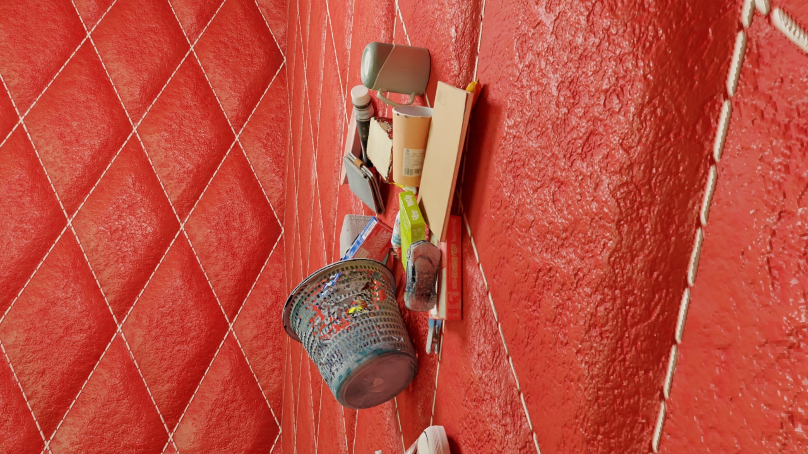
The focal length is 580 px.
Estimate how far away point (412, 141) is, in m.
0.921
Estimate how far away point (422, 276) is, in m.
0.828
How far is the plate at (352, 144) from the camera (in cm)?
139.6
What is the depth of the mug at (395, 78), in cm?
101.6
